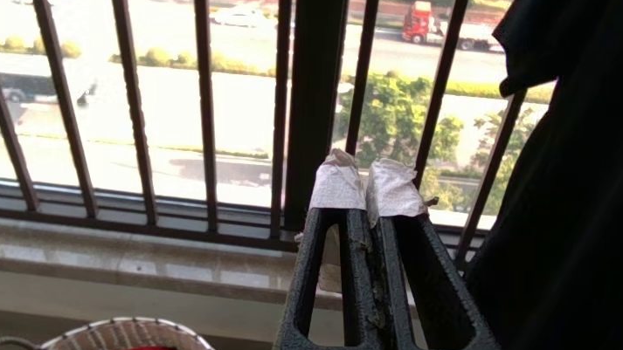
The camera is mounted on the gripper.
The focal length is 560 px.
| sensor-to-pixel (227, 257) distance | 131cm |
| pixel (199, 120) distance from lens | 122cm |
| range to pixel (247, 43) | 109cm |
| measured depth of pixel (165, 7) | 106cm |
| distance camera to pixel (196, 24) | 107cm |
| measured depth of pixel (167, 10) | 107cm |
